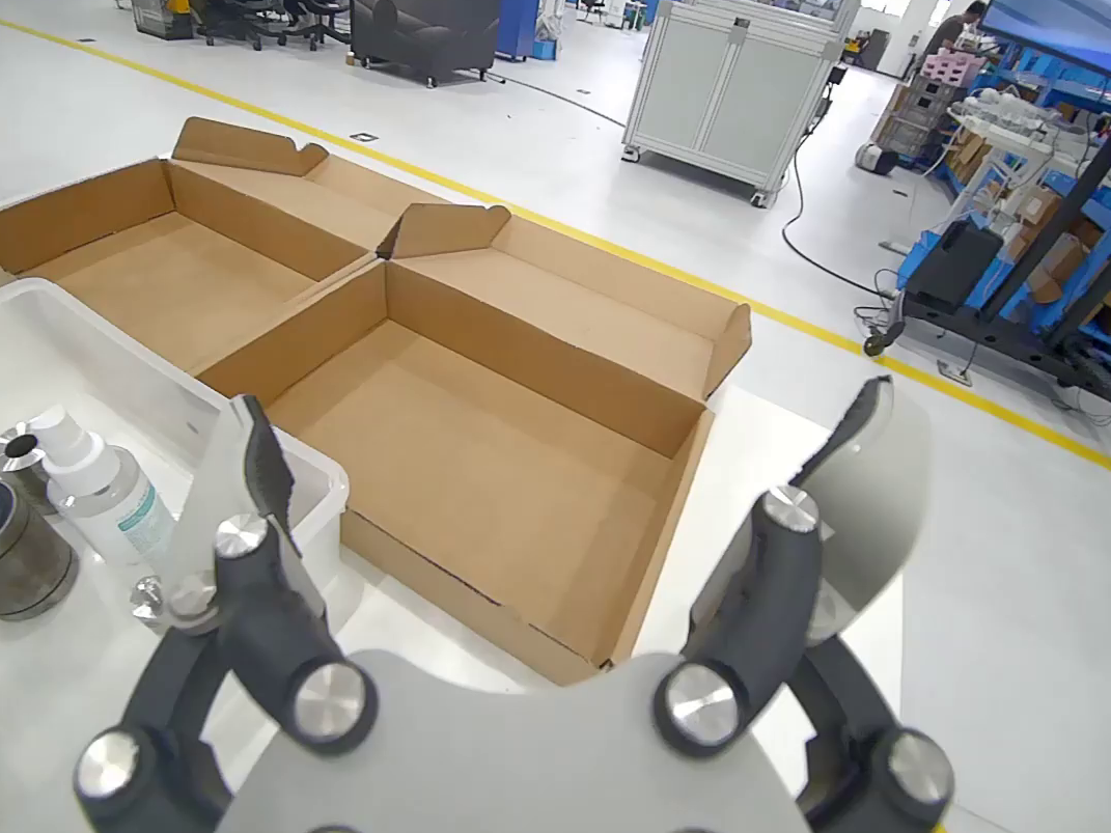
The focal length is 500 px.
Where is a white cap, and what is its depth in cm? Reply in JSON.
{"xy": [82, 464], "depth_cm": 22.5}
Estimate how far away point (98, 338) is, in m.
0.318
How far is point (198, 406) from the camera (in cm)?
29.3
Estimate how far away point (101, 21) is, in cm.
308.9
